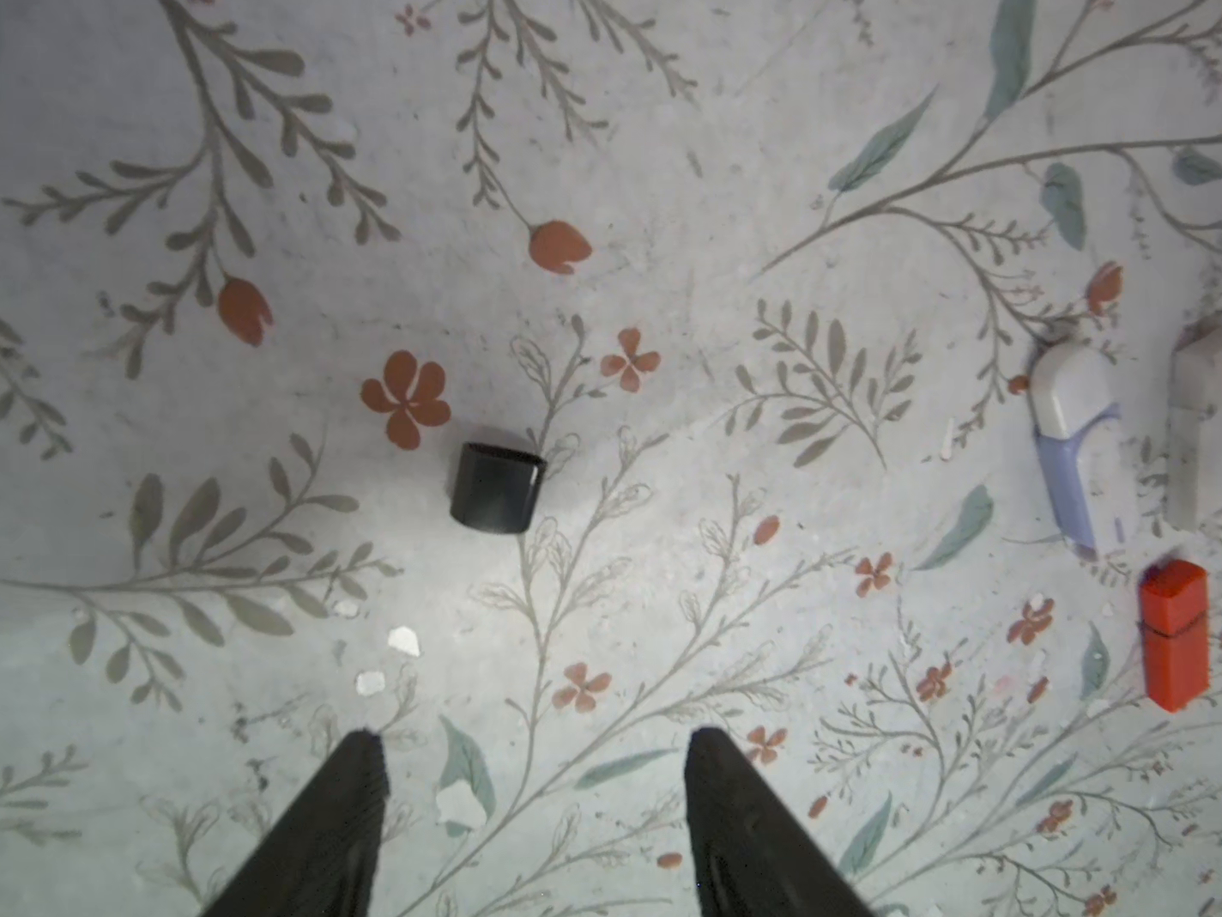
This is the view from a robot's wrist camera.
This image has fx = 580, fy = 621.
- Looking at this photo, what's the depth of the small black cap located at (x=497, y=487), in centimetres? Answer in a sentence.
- Looking through the camera, the small black cap located at (x=497, y=487) is about 11.7 cm away.
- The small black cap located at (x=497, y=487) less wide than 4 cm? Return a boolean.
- True
